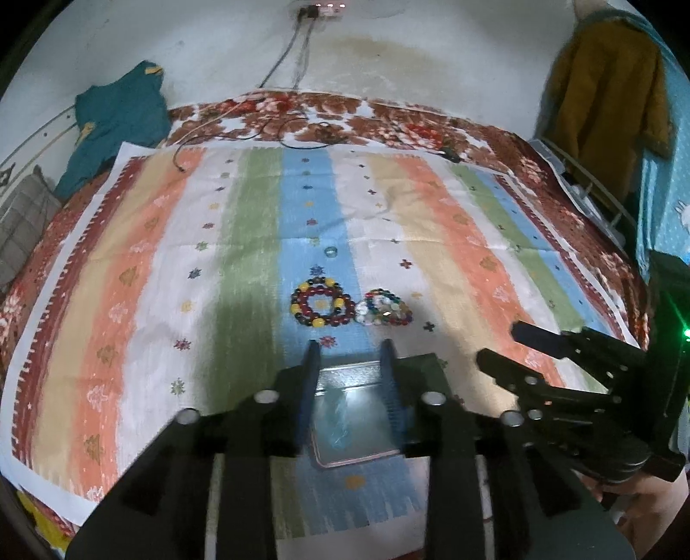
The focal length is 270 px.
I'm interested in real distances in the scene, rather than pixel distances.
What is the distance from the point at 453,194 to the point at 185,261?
0.624m

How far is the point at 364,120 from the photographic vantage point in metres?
0.806

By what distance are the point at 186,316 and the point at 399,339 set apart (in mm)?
287

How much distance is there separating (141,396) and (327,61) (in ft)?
3.587

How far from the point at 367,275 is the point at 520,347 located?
283 millimetres

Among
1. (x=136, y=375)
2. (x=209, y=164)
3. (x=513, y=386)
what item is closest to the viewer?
(x=513, y=386)

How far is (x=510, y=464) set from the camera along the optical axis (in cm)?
4.4

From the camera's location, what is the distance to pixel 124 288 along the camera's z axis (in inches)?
11.93

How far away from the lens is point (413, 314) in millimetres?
370

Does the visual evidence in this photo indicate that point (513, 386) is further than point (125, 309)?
No

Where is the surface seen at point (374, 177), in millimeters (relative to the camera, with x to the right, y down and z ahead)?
(60, -258, 604)

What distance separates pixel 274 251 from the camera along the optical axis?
1.325 feet

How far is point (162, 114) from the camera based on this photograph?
59.3cm

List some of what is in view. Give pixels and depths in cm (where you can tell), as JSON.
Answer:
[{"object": "open metal tin", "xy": [345, 375], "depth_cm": 25.7}, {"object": "pale blue bead bracelet", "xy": [341, 427]}, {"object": "multicoloured bead bracelet", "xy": [384, 308]}, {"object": "mustard coat", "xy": [604, 86]}]

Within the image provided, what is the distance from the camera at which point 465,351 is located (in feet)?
1.115

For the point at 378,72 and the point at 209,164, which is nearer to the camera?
the point at 209,164

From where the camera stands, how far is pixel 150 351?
25.8 centimetres

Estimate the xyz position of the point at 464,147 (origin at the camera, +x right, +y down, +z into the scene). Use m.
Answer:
(0.439, -0.525, 0.848)
